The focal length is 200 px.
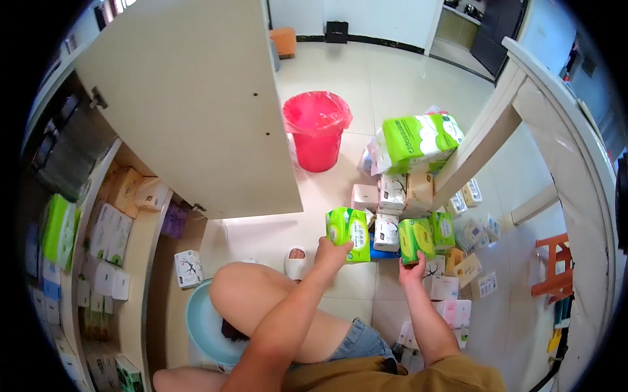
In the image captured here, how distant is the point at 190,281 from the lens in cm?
52.6

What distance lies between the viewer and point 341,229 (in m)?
0.46

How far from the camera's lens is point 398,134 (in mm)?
511

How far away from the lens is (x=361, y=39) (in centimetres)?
152.4

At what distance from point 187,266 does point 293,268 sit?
38.5 cm

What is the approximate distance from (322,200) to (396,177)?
313 mm

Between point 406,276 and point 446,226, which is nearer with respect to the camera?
point 406,276

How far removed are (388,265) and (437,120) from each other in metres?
0.55

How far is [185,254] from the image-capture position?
562 millimetres

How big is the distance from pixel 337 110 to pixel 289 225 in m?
0.48

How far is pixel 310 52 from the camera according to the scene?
4.696 feet

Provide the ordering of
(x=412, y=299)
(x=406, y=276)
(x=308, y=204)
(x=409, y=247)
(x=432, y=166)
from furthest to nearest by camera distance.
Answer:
(x=308, y=204)
(x=432, y=166)
(x=409, y=247)
(x=406, y=276)
(x=412, y=299)

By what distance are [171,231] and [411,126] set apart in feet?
2.85

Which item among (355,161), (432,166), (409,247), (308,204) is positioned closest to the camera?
(409,247)

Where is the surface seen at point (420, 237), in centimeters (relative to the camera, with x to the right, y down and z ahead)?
(27.9, 9.9, 53.9)

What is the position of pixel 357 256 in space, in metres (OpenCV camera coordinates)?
(0.076, 0.123, 0.456)

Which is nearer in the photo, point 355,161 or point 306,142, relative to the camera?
point 306,142

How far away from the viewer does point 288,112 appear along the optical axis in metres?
0.71

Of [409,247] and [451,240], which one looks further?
[451,240]

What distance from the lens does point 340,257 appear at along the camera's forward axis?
1.273 feet

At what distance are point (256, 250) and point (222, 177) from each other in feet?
1.18

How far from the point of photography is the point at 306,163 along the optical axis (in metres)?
0.83

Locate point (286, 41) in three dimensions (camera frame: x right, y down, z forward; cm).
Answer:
(-30.7, -130.8, 121.4)
